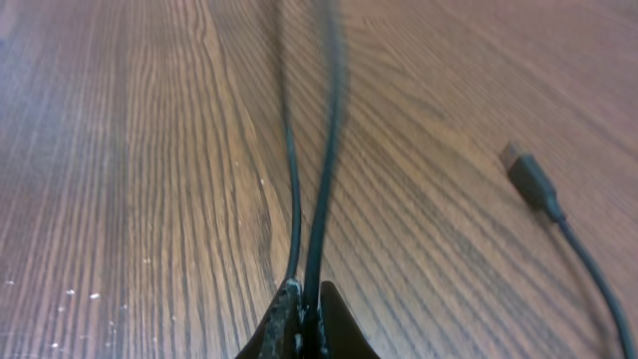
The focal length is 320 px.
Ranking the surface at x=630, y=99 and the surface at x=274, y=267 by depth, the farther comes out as the surface at x=630, y=99.
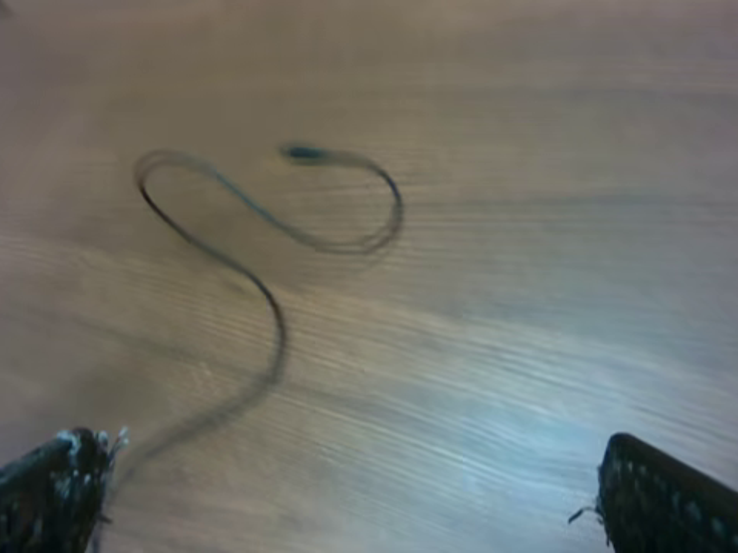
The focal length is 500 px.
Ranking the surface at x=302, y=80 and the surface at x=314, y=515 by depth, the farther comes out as the surface at x=302, y=80.
